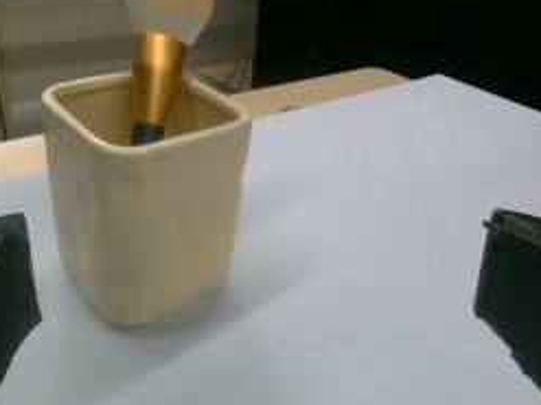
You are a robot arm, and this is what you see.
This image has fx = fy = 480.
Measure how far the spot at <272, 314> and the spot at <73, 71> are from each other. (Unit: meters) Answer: Roughly 1.436 meters.
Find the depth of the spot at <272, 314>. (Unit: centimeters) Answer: It's about 27.1 centimeters away.
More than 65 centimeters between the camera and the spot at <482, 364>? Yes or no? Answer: No.
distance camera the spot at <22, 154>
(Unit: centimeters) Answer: Close to 40.3 centimeters.
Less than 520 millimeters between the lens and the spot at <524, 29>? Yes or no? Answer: No.
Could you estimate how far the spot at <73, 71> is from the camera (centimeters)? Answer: That's 146.2 centimeters.
